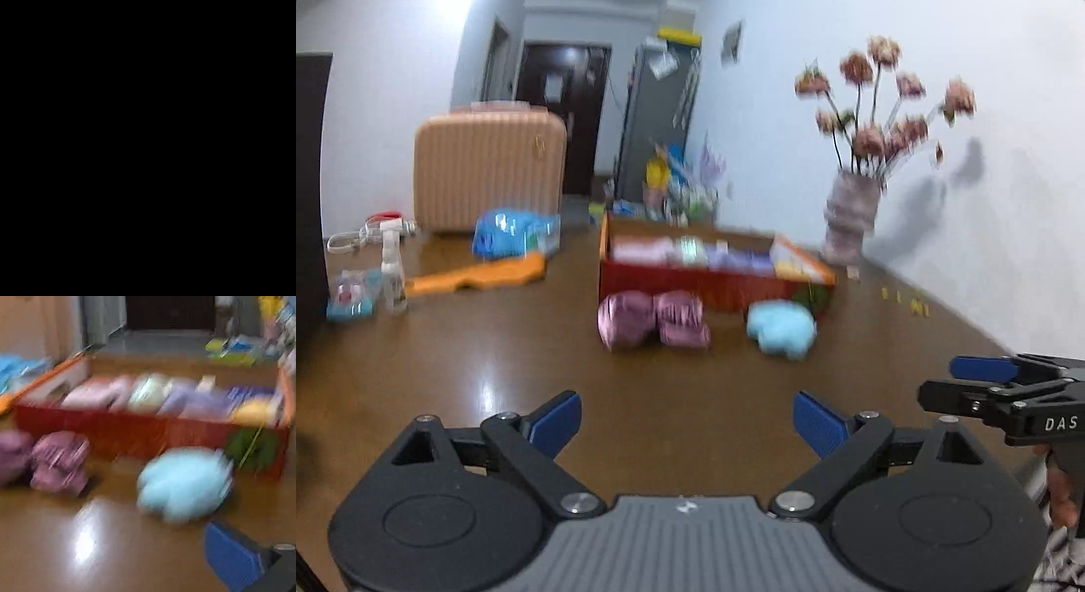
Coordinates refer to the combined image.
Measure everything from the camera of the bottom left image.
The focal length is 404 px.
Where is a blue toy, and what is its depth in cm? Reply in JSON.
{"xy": [182, 483], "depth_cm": 35.6}
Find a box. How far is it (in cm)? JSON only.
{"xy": [150, 426], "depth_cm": 41.6}
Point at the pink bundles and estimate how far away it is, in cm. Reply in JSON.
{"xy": [60, 463], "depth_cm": 40.9}
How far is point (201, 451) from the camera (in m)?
0.405
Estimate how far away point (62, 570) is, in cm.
30.9
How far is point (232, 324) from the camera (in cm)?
314.2
